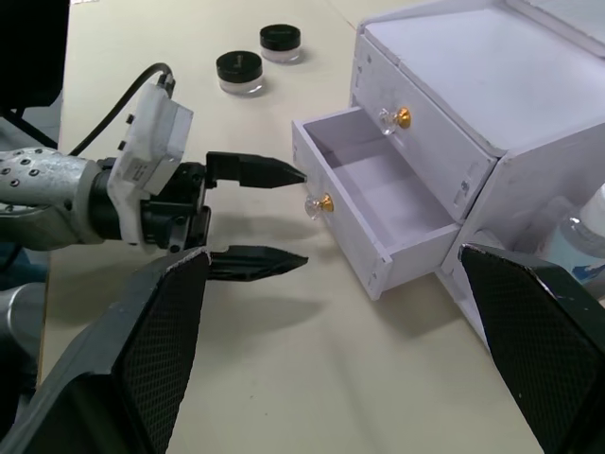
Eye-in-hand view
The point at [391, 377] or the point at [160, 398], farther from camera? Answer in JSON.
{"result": "point at [391, 377]"}
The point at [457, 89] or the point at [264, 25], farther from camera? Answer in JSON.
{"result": "point at [264, 25]"}
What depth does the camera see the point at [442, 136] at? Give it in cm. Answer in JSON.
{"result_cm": 21.5}
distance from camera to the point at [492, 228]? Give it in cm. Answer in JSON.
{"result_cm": 22.5}
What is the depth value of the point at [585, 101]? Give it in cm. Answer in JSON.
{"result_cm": 20.9}
